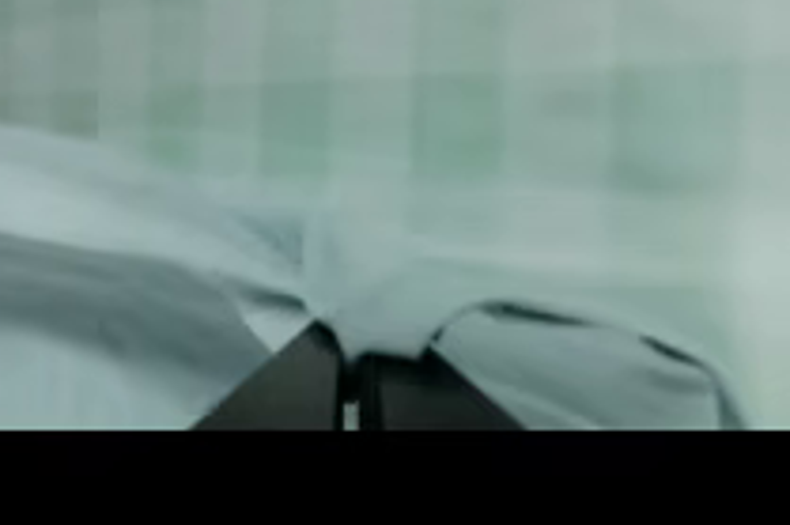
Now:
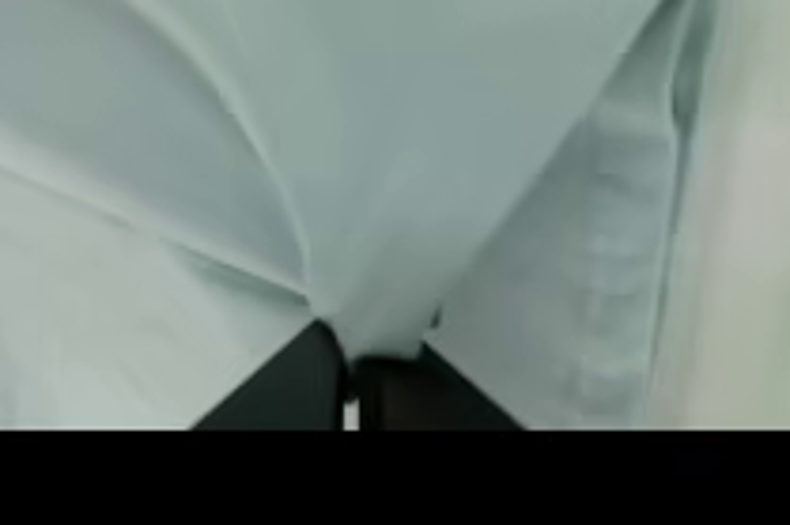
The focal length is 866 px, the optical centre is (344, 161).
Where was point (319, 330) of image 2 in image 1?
on the gripper
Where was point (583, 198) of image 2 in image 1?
out of view
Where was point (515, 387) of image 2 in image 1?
out of view
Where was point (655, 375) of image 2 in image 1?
out of view
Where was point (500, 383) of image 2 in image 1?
out of view
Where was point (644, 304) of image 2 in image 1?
out of view
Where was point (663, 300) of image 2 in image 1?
out of view
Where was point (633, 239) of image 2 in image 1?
out of view
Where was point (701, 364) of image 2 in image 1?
out of view
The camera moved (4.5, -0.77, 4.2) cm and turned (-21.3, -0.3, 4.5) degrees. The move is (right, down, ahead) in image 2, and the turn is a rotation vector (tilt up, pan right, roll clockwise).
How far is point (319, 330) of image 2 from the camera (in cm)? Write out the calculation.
In image 1: it moves with the camera, so can't triangulate
Depth by eye ≈ 17.5 cm
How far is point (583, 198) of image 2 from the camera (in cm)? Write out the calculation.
In image 1: out of view, so can't triangulate
Depth by eye ≈ 24.1 cm
